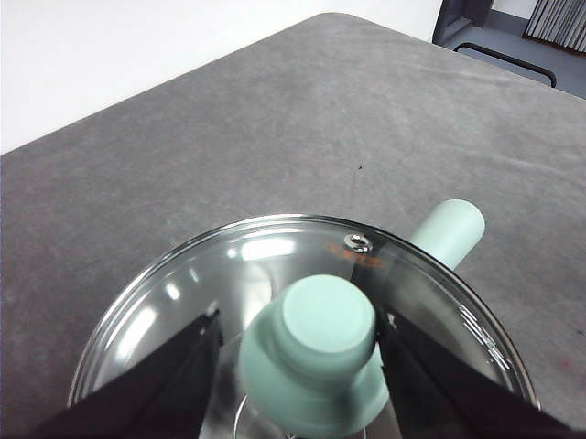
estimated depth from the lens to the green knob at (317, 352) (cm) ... 11
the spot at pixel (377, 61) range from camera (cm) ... 64
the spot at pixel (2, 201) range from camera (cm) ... 38
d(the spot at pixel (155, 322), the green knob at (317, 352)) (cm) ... 8
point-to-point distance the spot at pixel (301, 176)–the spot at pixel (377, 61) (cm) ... 30
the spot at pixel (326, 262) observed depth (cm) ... 19
